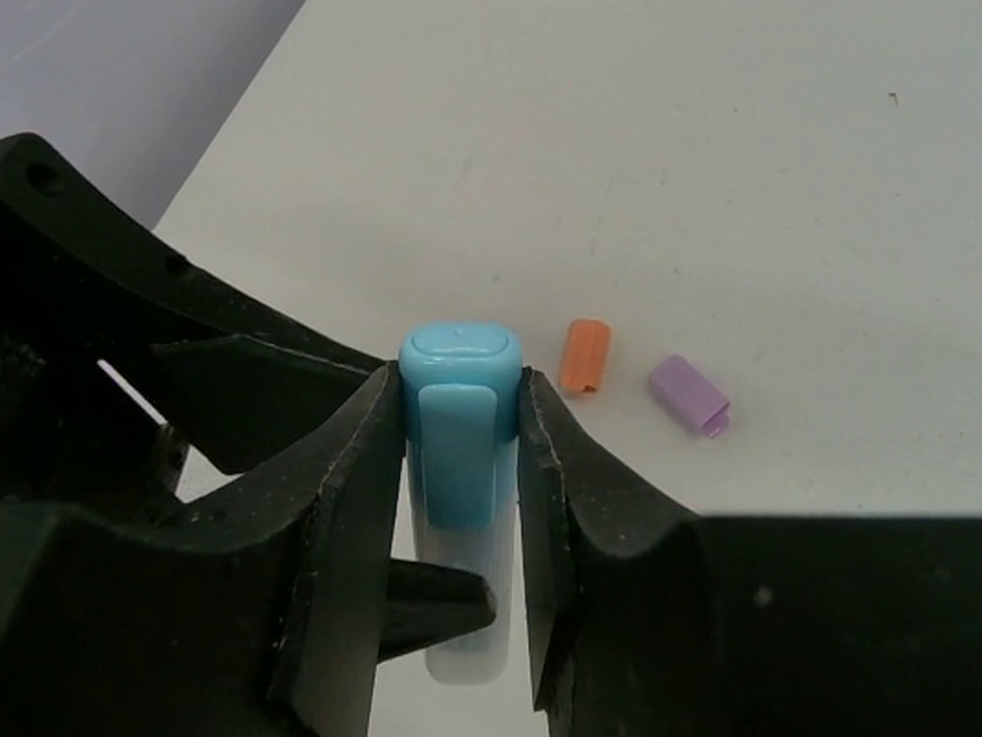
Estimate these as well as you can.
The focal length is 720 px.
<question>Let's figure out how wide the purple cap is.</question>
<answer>2.5 cm</answer>
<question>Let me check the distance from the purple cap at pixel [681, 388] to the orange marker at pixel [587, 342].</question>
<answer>5.9 cm</answer>
